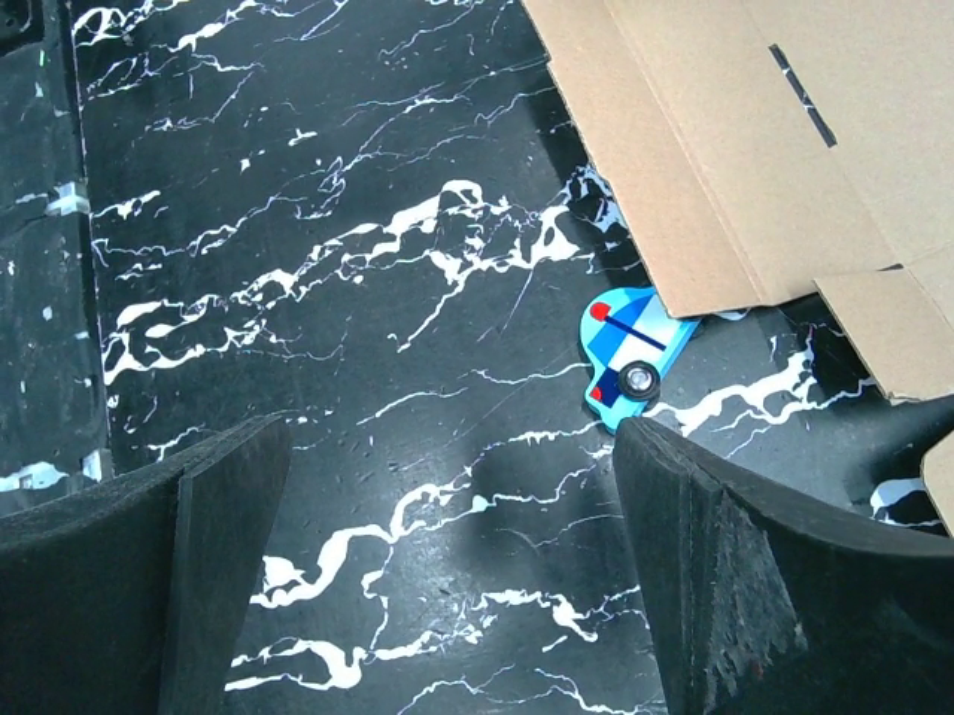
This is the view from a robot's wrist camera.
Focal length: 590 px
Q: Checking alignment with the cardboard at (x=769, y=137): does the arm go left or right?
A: The side of the gripper that the cardboard at (x=769, y=137) is on is the right.
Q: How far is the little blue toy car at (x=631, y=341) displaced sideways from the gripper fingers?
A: The horizontal offset in the image from the tool tip to the little blue toy car at (x=631, y=341) is 7.2 centimetres right.
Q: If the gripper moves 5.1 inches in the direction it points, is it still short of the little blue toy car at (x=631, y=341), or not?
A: No.
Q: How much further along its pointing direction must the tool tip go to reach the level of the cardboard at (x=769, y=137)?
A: The axial distance from the jaws to the cardboard at (x=769, y=137) is 16.4 centimetres.
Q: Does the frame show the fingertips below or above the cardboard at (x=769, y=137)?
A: In the frame, the fingertips are below the cardboard at (x=769, y=137).
